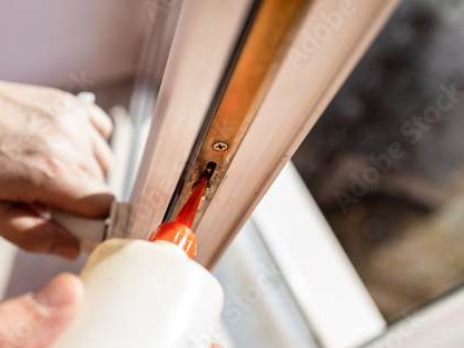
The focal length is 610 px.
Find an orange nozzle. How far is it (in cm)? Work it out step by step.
Position in the image: (185, 218)
Opposite edges: (173, 242), (213, 162)
Apparent size = √((213 − 173)² + (242 − 162)²) = 89 px
Real size ≈ 4.2 cm
Depth = focal length × real size / apparent size = 610 × 4.2 / 89 = 28.8 cm
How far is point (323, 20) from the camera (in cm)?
22.8
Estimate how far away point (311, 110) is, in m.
0.264
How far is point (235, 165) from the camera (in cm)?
29.3
